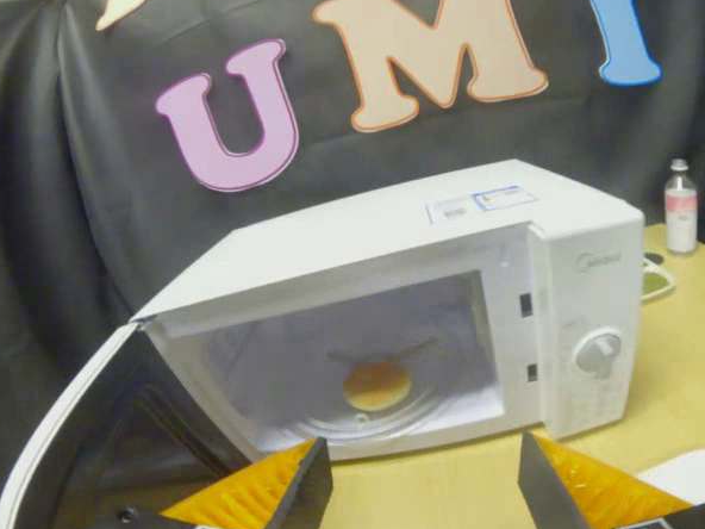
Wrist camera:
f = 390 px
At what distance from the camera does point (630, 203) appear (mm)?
The depth is 629mm.

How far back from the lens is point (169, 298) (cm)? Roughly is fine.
32cm, roughly.

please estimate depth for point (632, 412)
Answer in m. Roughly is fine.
Roughly 0.30m.

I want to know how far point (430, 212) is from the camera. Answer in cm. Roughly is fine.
Close to 33cm.

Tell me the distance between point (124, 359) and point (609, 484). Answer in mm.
Estimated: 311mm.

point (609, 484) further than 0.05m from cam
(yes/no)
Yes

